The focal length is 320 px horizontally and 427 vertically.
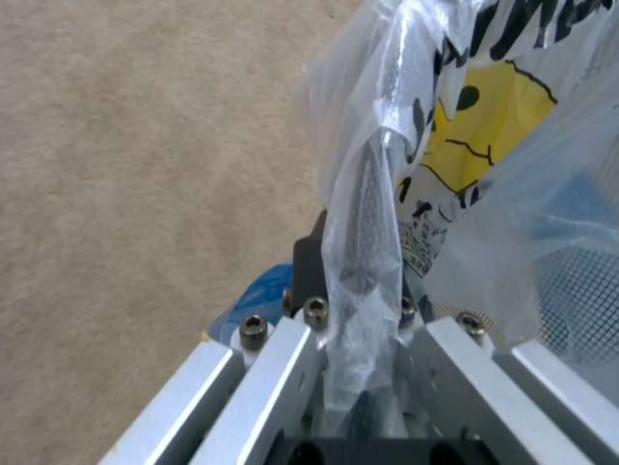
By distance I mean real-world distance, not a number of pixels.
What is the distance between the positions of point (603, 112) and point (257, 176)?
441mm

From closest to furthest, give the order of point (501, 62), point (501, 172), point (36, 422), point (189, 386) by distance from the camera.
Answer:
point (189, 386)
point (501, 62)
point (501, 172)
point (36, 422)

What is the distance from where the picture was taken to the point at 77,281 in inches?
16.04

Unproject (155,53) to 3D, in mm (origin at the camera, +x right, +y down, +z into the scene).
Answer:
(-256, -224, 520)

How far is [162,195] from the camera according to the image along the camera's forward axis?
472mm

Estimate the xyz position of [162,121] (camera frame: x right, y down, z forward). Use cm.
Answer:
(-23.3, -13.4, 49.9)

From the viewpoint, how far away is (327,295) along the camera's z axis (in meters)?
0.10

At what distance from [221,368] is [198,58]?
1.812 ft

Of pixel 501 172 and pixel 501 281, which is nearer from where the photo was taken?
pixel 501 172

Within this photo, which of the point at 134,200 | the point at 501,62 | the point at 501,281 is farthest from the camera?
the point at 134,200

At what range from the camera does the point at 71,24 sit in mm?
483

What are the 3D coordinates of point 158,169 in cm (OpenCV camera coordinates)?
(-22.9, -7.4, 48.0)

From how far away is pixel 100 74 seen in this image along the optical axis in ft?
1.58

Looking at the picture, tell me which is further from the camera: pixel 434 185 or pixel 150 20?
pixel 150 20

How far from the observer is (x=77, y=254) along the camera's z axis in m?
0.41

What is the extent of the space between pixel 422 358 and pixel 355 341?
0.02 meters

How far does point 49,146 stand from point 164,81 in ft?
0.57

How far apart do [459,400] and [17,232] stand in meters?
0.52

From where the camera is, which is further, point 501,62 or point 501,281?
point 501,281

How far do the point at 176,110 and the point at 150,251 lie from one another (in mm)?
181

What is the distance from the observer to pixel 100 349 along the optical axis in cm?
39.5

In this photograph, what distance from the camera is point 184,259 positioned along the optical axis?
0.46m

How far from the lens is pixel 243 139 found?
1.761 feet
